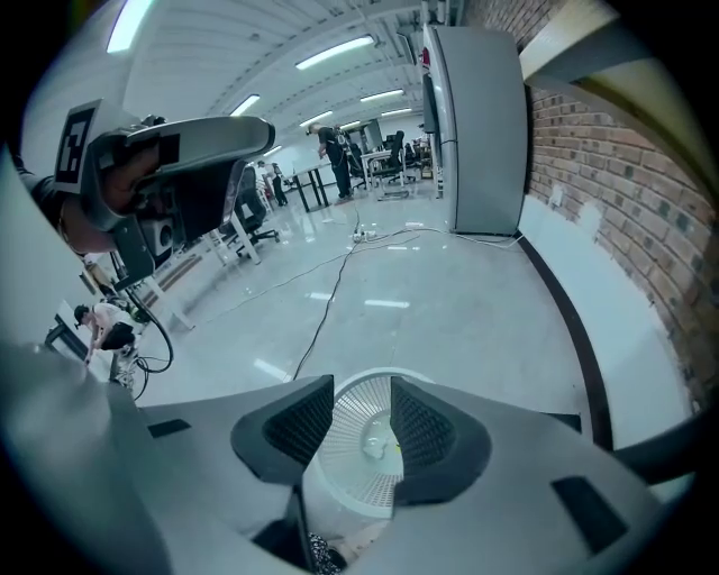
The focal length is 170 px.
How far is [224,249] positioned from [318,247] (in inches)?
87.42

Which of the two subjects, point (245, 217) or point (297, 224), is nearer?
point (245, 217)

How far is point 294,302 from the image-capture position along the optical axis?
1.003 meters

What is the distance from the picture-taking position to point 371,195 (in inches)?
113.63

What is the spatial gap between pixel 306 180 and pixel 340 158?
1752mm

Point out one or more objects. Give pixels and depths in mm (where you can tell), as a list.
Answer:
- small crumpled scrap (373, 447): 374 mm
- bin (347, 426)

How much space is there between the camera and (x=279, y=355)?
73.2cm

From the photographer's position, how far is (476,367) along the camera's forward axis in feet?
1.687

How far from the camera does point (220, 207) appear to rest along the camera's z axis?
0.110 metres

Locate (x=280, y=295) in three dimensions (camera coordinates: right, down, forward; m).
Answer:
(-0.535, 0.024, 1.088)

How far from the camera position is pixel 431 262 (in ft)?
3.353

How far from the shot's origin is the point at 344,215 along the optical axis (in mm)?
2230

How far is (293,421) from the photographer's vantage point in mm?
67

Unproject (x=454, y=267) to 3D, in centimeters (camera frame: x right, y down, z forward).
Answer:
(57.2, -14.8, 93.8)

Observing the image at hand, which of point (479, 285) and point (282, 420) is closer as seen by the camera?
point (282, 420)

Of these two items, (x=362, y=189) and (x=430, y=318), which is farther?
(x=362, y=189)

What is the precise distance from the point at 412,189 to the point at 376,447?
3.533m

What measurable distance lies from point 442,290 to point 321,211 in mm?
2576
